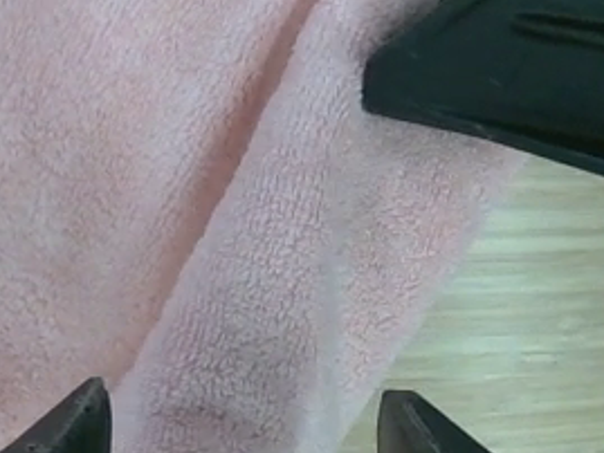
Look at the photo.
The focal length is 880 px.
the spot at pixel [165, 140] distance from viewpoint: 21.9 cm
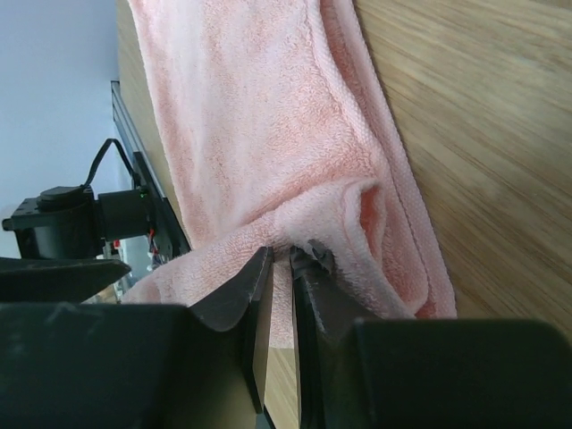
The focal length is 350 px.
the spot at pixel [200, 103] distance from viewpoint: 22.1 cm
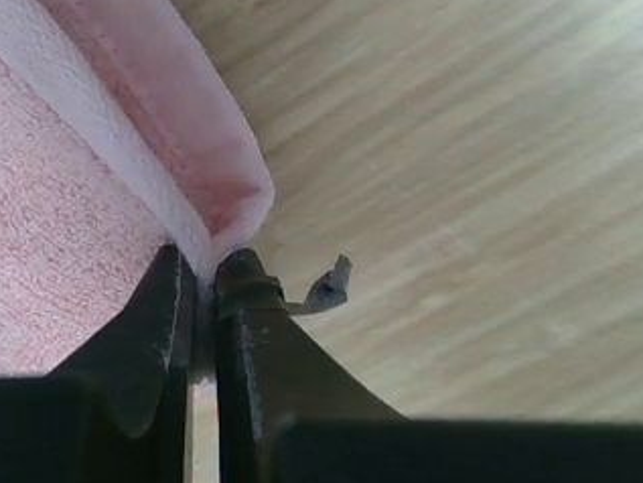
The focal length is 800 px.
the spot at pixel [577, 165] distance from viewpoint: 15.3 cm
